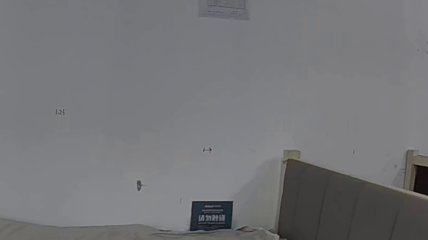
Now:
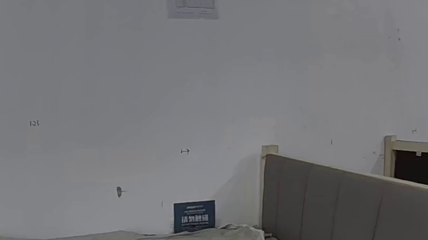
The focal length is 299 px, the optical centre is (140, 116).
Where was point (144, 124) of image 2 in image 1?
[168, 120]
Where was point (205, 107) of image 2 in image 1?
[230, 107]
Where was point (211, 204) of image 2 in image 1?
[229, 204]
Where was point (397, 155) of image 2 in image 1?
[418, 170]
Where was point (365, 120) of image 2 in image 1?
[388, 132]
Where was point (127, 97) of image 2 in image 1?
[153, 92]
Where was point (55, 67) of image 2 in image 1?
[84, 58]
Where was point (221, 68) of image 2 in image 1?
[248, 69]
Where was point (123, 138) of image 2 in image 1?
[147, 133]
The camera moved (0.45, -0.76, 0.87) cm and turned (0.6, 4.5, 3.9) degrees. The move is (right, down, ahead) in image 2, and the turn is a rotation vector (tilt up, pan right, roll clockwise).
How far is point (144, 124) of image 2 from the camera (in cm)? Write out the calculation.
Match in image 1: (168, 120)
Lens distortion: small
Corrected for the turn = (168, 120) rotated by (-0.6, -4.5, -3.9) degrees = (145, 122)
Disparity in y = 122 - 124 = -2 px, too small to triangulate
Estimated depth: about 120.9 cm
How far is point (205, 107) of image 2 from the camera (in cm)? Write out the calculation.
Match in image 1: (230, 107)
Lens distortion: small
Corrected for the turn = (230, 107) rotated by (-0.6, -4.5, -3.9) degrees = (204, 105)
Disparity in y = 105 - 107 = -2 px, too small to triangulate
Estimated depth: about 122.6 cm
